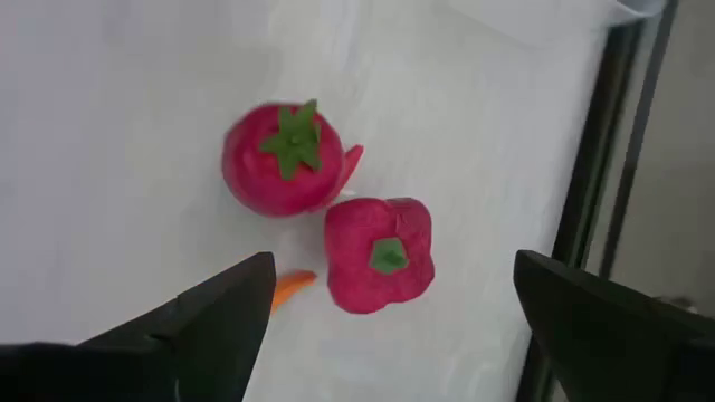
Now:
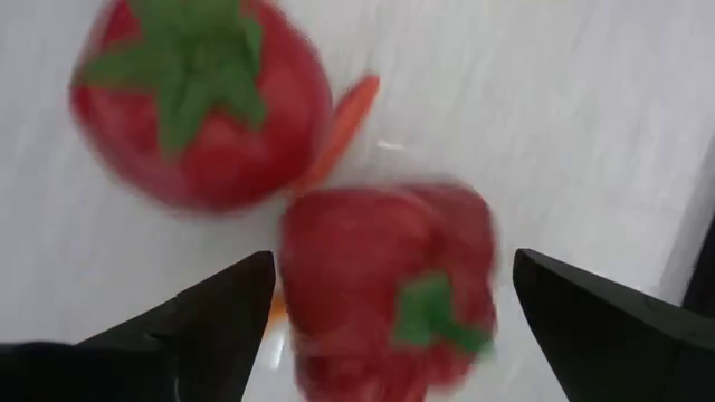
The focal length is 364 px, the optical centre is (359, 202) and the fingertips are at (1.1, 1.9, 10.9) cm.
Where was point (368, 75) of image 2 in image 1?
[357, 145]
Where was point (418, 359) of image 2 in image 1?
[382, 279]
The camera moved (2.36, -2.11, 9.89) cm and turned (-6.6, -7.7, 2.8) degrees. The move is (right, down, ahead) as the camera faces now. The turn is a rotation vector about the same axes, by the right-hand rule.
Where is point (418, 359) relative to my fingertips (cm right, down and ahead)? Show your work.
Same point in image 1: (382, 279)
Lens distortion: small
Corrected for the turn = (382, 279) rotated by (6.6, 7.7, -2.8) degrees = (434, 235)
Shift in y = 235 - 359 = -124 px
Pixels from centre = 235 - 202 = 33 px
Depth = (focal length * move down - pixels from centre * move ahead) / shift = (364 * (-2.11) - 33 * 9.89) / (-124) = (-768.04 - 326.37) / (-124) = -1094.41 / (-124) = 8.8 cm
Right of the camera = (x - centre x) * depth / focal length = (418 - 359) * 8.8 / 364 = 1.4 cm
Down from the camera = (y - centre y) * depth / focal length = (359 - 202) * 8.8 / 364 = 3.8 cm
From the fingertips = (right, down, depth) - fingertips = (1.4, 3.8, 8.8) - (1.1, 1.9, 10.9) = (0.3, 1.9, -2.1) cm
Between the fingers? maybe
